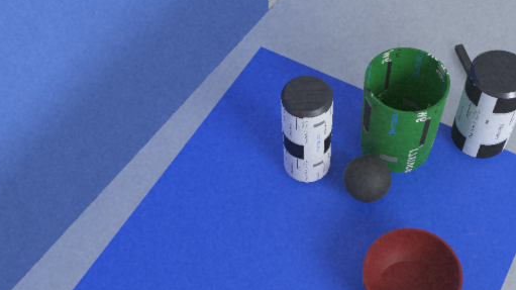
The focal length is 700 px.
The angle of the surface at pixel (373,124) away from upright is 1 deg.
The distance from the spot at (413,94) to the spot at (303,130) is 168mm.
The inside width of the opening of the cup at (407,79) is 84mm.
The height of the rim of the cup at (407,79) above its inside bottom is 113mm.
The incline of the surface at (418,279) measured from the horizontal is 0 deg.
